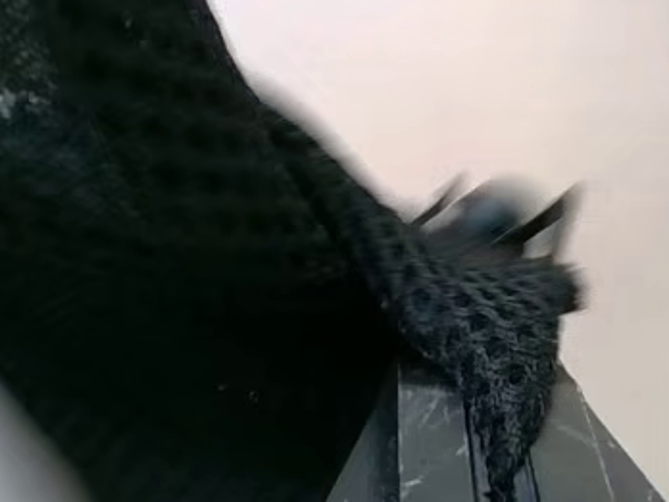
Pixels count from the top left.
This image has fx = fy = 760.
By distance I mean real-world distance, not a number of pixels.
Please give distance of the spot at pixel (502, 341) from the spot at pixel (208, 214). No need to be exact. Reply in plain English.
They're about 31 millimetres apart.
Find the depth of the spot at pixel (112, 143). No need to be exact. Reply in plain English.
74 millimetres, roughly.
Estimate the distance that separates the spot at pixel (362, 252) and the spot at pixel (320, 177). No need to be exact. Reply in plain English.
Around 10 millimetres.
How much is the distance from the spot at pixel (189, 189) to the spot at pixel (112, 143)? No need to be exact. Reply in plain English.
8 millimetres
